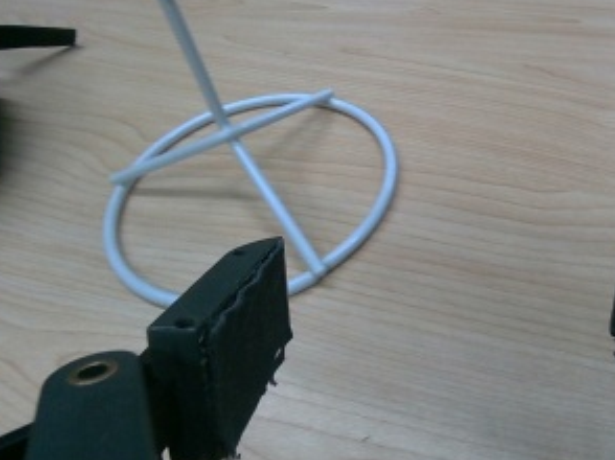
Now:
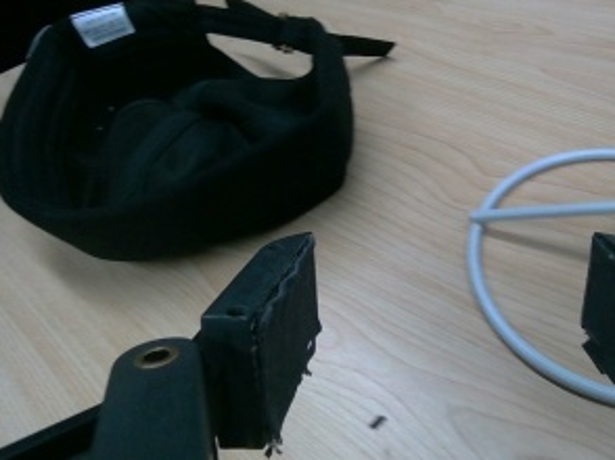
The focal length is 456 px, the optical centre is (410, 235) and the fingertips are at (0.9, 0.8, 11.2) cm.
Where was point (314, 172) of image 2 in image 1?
out of view
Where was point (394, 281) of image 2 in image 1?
[30, 256]
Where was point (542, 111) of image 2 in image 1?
[215, 74]
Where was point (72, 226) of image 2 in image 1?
out of view
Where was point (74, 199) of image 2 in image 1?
out of view
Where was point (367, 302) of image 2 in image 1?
out of view
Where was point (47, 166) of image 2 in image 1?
out of view
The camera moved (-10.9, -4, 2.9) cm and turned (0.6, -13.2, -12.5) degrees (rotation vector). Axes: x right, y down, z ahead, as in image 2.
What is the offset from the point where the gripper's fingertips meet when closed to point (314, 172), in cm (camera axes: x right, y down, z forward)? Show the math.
Match in image 1: out of view, so can't triangulate
Estimated depth ≈ 21.8 cm
Right of the camera = (x − centre x) × depth / focal length = (314 − 410) × 21.8 / 456 = -4.6 cm
Down from the camera = (y − centre y) × depth / focal length = (172 − 235) × 21.8 / 456 = -3.0 cm
Offset = (right, down, depth) − fingertips = (-4.6, -3.0, 21.8) − (0.9, 0.8, 11.2) = (-5.5, -3.8, 10.6) cm
Between the fingers? no
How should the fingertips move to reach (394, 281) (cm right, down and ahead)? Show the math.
Match in image 1: (30, 256)
Lens distortion: small
Without the rotation = (30, 256) rotated by (-0.6, 13.2, 12.5) degrees = (184, 197)
Shift in x = 184 − 394 = -210 px
Pixels from centre = 184 − 410 = -226 px
Depth = (focal length × move right − pixels from centre × move ahead) / shift = (456 × (-10.9) − (-226) × 2.9) / (-210) = (-4970.4 − (-655.4)) / (-210) = -4315 / (-210) = 20.5 cm
Right of the camera = (x − centre x) × depth / focal length = (394 − 410) × 20.5 / 456 = -0.7 cm
Down from the camera = (y − centre y) × depth / focal length = (281 − 235) × 20.5 / 456 = 2.1 cm
Offset = (right, down, depth) − fingertips = (-0.7, 2.1, 20.5) − (0.9, 0.8, 11.2) = (-1.6, 1.3, 9.3) cm
Between the fingers? no
